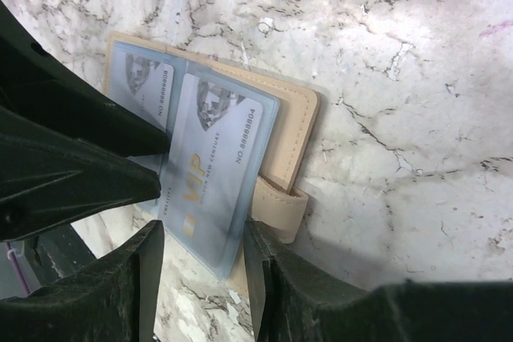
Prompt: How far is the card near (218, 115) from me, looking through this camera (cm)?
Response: It's about 15.6 cm away.

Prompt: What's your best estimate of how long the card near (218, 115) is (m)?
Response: It's 0.090 m long.

